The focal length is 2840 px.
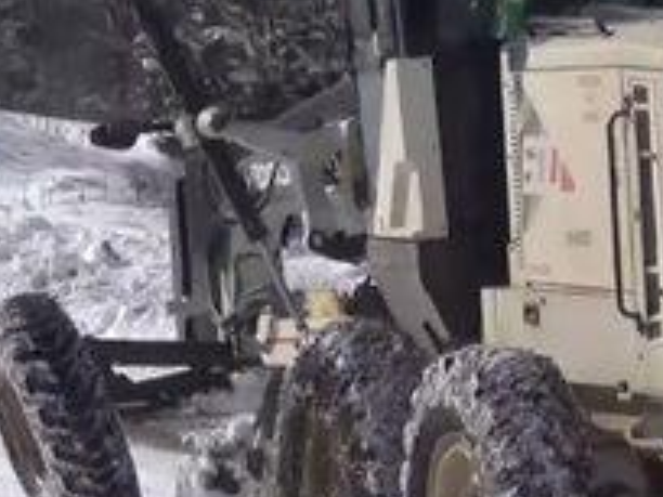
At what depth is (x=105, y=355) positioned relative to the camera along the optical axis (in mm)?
12032

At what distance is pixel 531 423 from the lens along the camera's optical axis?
8147mm

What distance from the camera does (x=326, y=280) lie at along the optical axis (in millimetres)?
11416

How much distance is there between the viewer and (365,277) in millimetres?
10484

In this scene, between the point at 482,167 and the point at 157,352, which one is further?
the point at 157,352

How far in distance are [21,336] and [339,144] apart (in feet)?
5.86

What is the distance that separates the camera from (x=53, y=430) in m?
11.3

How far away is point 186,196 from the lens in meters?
12.2

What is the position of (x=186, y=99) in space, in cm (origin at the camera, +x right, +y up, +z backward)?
(-59, 61, -1164)

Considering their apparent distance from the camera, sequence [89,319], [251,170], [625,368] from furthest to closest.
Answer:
[89,319] > [251,170] > [625,368]

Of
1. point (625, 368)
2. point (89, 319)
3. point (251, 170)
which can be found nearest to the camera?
point (625, 368)

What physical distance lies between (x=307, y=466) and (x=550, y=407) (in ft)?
4.97

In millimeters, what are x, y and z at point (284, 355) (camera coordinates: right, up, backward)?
(-183, -418, -11071)

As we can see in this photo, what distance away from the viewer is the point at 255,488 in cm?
1032

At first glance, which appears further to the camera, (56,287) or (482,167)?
(56,287)

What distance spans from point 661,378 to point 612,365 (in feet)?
0.90

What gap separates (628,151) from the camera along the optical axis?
8466mm

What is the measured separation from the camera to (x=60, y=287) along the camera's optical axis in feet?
62.3

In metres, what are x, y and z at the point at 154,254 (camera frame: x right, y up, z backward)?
(-1.23, -0.05, -19.83)

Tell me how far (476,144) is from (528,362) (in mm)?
1357

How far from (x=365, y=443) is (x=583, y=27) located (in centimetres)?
150

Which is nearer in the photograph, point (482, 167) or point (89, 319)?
point (482, 167)

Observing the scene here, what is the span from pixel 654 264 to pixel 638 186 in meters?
0.24
